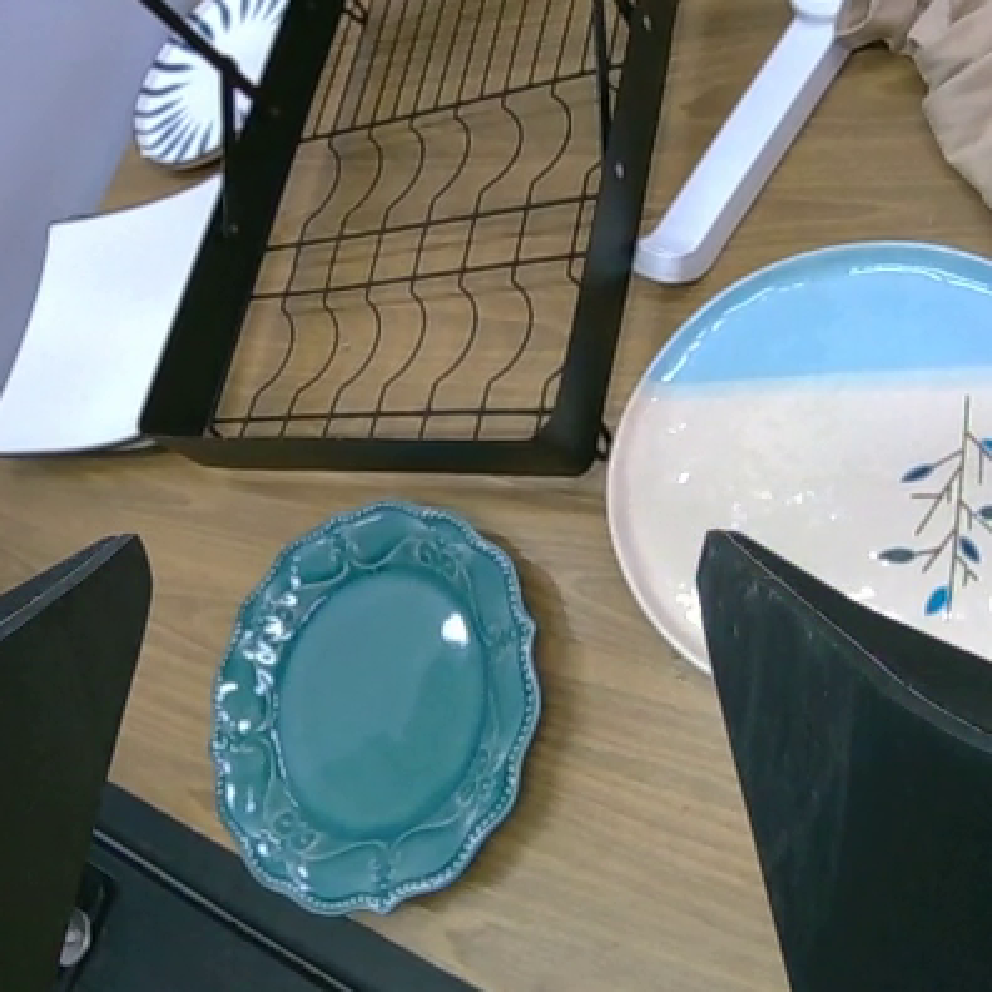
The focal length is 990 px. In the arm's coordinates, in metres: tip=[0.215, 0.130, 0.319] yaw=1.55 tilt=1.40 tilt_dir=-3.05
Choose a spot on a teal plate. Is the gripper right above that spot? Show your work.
Teal plate: pixel (377, 707)
Where the gripper would land: (852, 790)
Gap right in the image: about -0.227 m
Gap up in the image: about 0.060 m
Image right, in the arm's axes = (cos(yaw), sin(yaw)) = (cos(1.55), sin(1.55)) = (0.021, 1.000)
Image up, in the arm's axes = (-sin(yaw), cos(yaw)) = (-1.000, 0.021)
Move = gap right * image right + gap up * image up = -0.227 * (0.021, 1.000) + 0.060 * (-1.000, 0.021) = (-0.065, -0.226) m
Target = tip + move = (0.215, 0.130) + (-0.065, -0.226) = (0.150, -0.096) m
Length of the move = sqrt((-0.065)^2 + (-0.226)^2) = 0.235 m
Lined up (within 0.02 m)? 0.235 >= 0.02, so no
